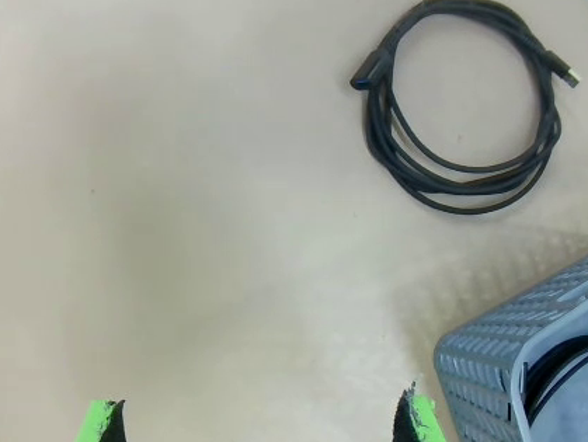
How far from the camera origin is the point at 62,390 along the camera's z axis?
303mm

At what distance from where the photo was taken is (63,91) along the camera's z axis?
32.9 cm

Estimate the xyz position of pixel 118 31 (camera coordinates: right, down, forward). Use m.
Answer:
(-0.125, -0.141, 0.339)

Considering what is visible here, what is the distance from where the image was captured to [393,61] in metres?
0.336

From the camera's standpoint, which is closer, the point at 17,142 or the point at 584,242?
the point at 17,142

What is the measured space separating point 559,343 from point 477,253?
97 millimetres

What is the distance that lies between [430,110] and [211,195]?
0.549 feet

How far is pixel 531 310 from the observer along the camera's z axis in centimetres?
27.3

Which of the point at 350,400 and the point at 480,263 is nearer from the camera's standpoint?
the point at 350,400

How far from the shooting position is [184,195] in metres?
0.328

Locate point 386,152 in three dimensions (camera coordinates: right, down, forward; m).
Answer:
(0.062, -0.047, 0.337)

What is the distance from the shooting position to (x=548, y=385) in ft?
1.052

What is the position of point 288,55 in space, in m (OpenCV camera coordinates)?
(-0.003, -0.118, 0.349)

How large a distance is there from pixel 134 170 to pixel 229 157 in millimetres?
64

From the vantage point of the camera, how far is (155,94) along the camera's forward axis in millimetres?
335

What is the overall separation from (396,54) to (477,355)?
0.724ft

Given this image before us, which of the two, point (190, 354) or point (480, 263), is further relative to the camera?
point (480, 263)

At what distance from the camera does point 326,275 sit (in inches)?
13.05

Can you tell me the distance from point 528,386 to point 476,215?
131mm

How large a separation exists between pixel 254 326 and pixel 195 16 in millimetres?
224

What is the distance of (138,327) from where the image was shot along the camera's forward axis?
1.030 ft
